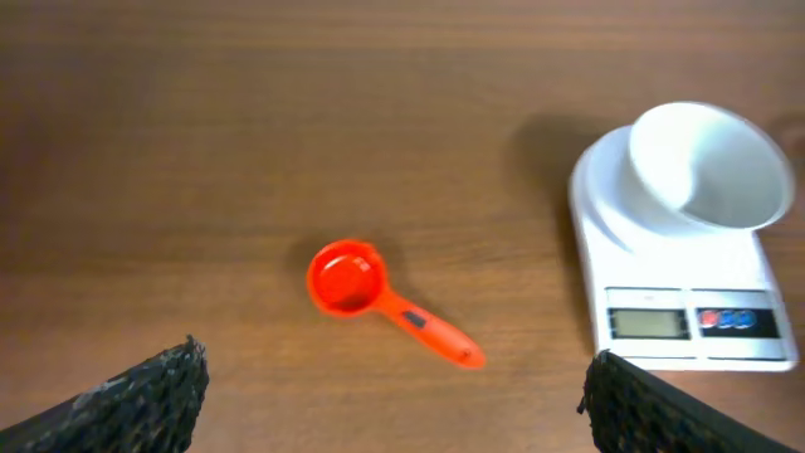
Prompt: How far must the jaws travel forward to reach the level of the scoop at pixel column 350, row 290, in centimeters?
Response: ~20.4 cm.

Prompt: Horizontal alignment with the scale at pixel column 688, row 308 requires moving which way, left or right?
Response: Right.

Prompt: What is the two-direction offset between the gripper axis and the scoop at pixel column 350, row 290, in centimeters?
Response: Left: 4.2 cm; down: 11.9 cm.

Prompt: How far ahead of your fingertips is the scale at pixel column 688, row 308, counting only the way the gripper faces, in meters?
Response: ~0.194 m.

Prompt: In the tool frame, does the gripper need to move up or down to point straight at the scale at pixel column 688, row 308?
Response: Down.

